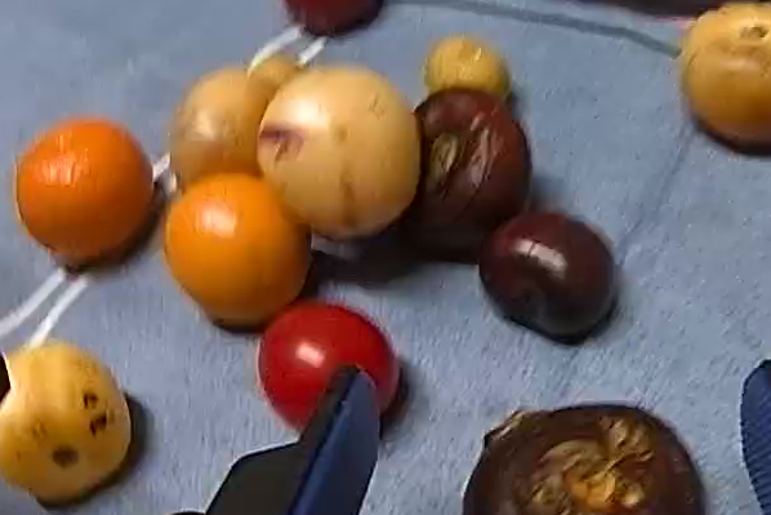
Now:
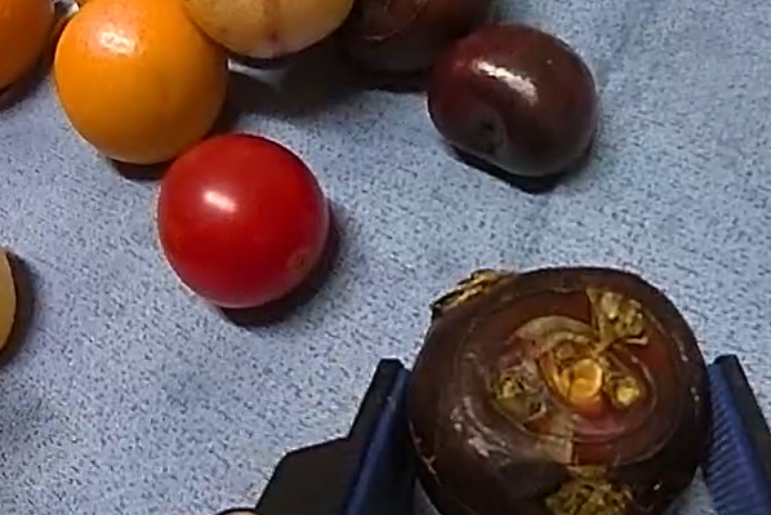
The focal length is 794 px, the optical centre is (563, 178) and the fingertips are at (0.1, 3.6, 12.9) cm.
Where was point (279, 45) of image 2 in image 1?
[354, 229]
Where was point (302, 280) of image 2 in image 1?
[378, 419]
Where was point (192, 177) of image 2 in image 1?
[286, 335]
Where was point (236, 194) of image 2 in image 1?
[322, 349]
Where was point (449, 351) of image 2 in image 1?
[493, 470]
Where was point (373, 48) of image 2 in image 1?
[432, 231]
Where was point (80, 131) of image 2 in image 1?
[189, 295]
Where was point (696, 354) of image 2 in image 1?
[691, 466]
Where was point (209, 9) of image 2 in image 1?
[297, 198]
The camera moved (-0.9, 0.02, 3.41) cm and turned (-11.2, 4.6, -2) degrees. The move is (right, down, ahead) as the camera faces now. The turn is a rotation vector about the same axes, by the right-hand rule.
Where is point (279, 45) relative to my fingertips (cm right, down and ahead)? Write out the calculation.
Same point in image 1: (354, 229)
Lens distortion: too large to triangulate
Estimated depth ≈ 14.4 cm
Right of the camera ≈ -5.5 cm
Down from the camera ≈ -2.5 cm
From the fingertips = (right, down, depth) - fingertips = (-5.5, -2.5, 14.4) - (0.1, 3.6, 12.9) = (-5.6, -6.1, 1.5) cm
Would closing now pinch that exact spot? no
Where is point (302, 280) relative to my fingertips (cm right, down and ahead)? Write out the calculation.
Same point in image 1: (378, 419)
Lens distortion: too large to triangulate
Estimated depth ≈ 13.2 cm
Right of the camera ≈ -4.6 cm
Down from the camera ≈ 1.8 cm
From the fingertips = (right, down, depth) - fingertips = (-4.6, 1.8, 13.2) - (0.1, 3.6, 12.9) = (-4.7, -1.8, 0.3) cm
Would closing now pinch that exact spot? maybe
